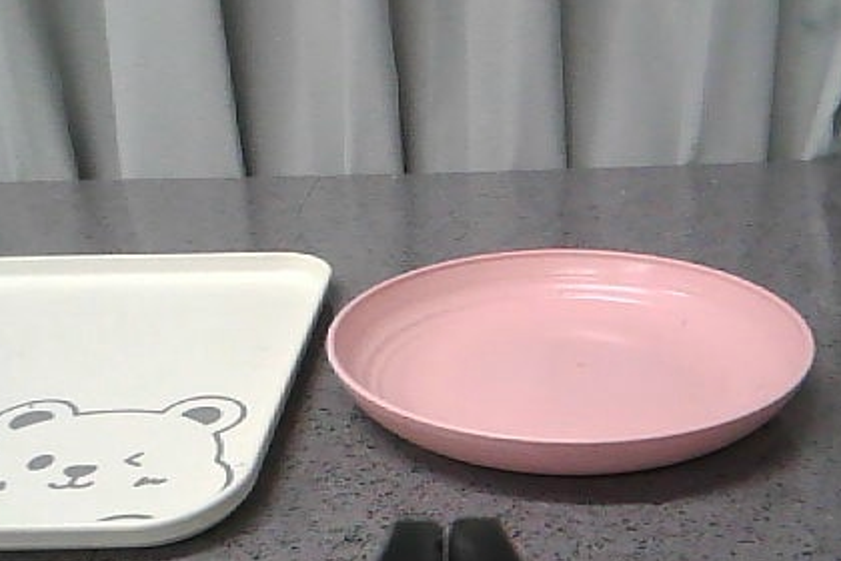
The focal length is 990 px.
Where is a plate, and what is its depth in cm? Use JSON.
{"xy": [535, 361], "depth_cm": 44.0}
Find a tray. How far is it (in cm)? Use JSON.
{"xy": [5, 401], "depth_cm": 42.4}
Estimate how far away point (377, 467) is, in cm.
37.1
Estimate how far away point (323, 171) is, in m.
0.801
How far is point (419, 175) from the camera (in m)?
0.784
